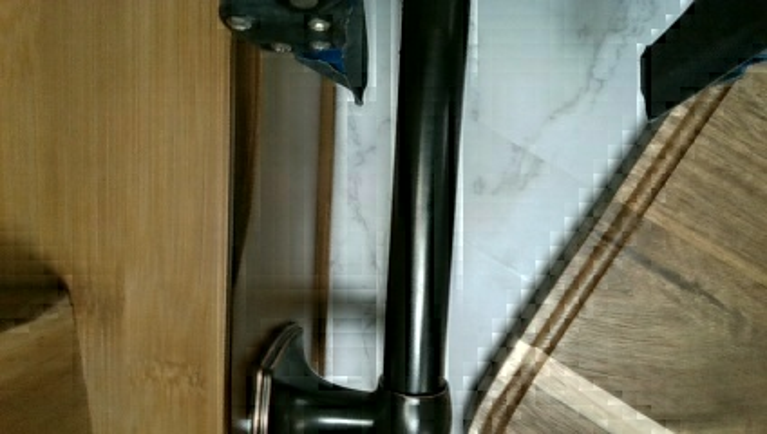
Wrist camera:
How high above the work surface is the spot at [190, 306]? Its height is 126 mm.
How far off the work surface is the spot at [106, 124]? It's 126 mm up.
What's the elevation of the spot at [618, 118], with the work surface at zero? It's 0 mm up.
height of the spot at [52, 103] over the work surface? Its height is 126 mm.
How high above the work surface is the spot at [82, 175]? It's 126 mm up.
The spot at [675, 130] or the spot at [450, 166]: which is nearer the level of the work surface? The spot at [675, 130] is lower.
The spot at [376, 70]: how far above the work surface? It's 0 mm up.
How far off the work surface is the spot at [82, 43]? Its height is 127 mm.
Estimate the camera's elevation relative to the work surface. It's 260 mm up.
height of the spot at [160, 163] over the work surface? Its height is 126 mm.
